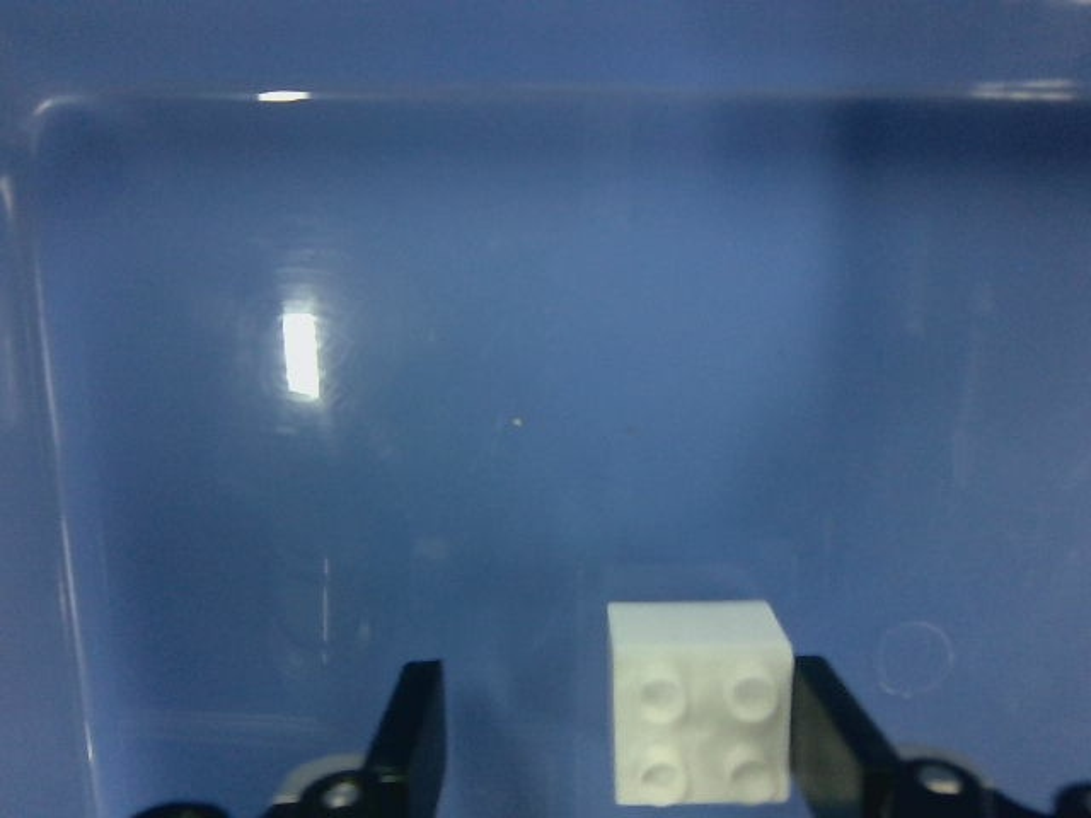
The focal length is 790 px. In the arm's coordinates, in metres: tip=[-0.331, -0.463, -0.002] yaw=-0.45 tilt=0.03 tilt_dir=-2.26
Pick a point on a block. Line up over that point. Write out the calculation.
Block: pixel (703, 668)
Where the gripper would land: (611, 695)
Error right in the image ≈ 0.015 m
Error up in the image ≈ 0.014 m
Image right, in the arm's axes = (cos(yaw), sin(yaw)) = (cos(-0.45), sin(-0.45)) = (0.900, -0.435)
Image up, in the arm's axes = (-sin(yaw), cos(yaw)) = (0.435, 0.900)
Move = error right × image right + error up × image up = 0.015 × (0.900, -0.435) + 0.014 × (0.435, 0.900) = (0.020, 0.006) m
Target = tip + move = (-0.331, -0.463) + (0.020, 0.006) = (-0.311, -0.457) m
Distance to move = √(0.020² + 0.006²) = 0.021 m
Lined up already (within 0.02 m)? 0.021 ≥ 0.02, so no
